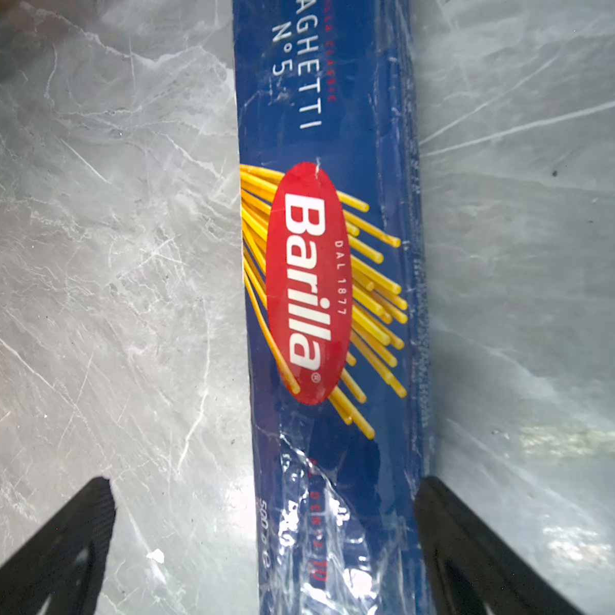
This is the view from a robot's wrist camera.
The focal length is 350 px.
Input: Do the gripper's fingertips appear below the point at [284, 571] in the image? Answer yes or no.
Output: No.
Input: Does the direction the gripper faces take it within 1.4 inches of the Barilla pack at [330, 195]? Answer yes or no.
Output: No.
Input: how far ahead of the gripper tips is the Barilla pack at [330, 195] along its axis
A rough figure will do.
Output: Close to 3 inches.
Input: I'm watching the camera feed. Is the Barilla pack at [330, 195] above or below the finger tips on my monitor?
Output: In the image, the Barilla pack at [330, 195] is above the finger tips.
